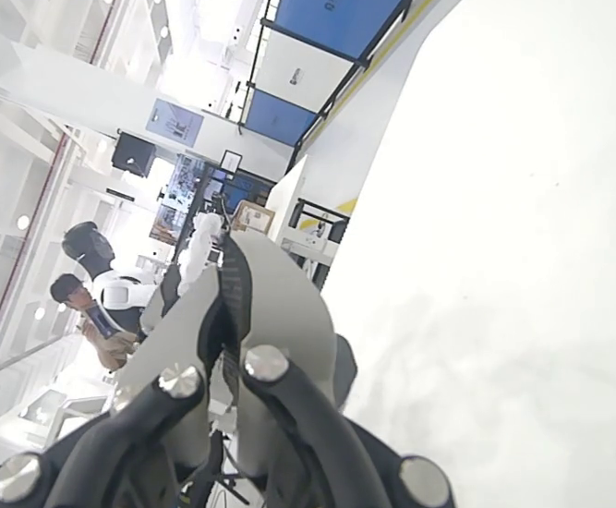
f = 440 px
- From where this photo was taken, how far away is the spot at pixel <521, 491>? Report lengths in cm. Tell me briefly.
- The depth of the spot at pixel <521, 491> is 22.3 cm.
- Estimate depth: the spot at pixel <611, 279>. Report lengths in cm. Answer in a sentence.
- In camera coordinates, the spot at pixel <611, 279> has a depth of 23.2 cm.
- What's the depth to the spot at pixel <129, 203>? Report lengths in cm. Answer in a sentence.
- From where the picture was taken, the spot at pixel <129, 203> is about 563.3 cm away.
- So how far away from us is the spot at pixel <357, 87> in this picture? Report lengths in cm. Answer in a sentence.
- The camera is separated from the spot at pixel <357, 87> by 397.6 cm.
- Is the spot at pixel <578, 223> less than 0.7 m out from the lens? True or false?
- true
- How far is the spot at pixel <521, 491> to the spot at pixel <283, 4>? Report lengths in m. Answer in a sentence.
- In the real scene, the spot at pixel <521, 491> and the spot at pixel <283, 4> are separated by 3.907 m, point to point.
